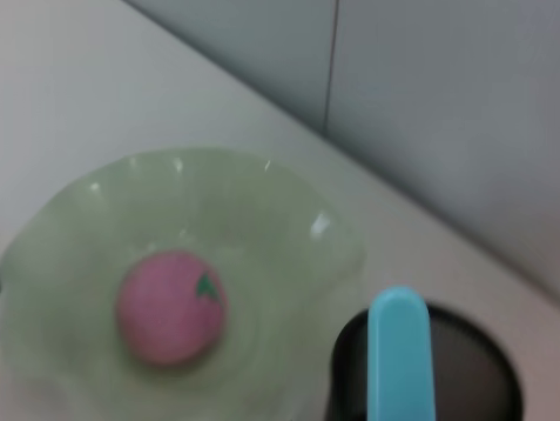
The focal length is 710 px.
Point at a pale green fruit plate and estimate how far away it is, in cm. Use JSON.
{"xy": [285, 256], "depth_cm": 47.1}
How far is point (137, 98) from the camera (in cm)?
64.0
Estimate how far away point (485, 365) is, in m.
0.326
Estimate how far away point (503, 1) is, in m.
0.425
